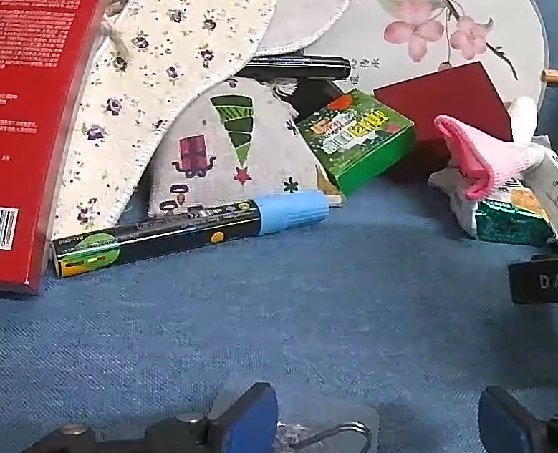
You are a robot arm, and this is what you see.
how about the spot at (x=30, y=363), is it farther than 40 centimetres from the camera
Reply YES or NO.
NO
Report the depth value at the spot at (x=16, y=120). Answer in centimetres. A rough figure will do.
Close to 19 centimetres.
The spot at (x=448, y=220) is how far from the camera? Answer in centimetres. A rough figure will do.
The depth is 31 centimetres.
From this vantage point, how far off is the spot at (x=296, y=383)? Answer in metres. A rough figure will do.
0.19 metres from the camera.
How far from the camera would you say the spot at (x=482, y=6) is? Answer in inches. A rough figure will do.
Roughly 14 inches.
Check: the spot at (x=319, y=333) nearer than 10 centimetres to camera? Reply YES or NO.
NO
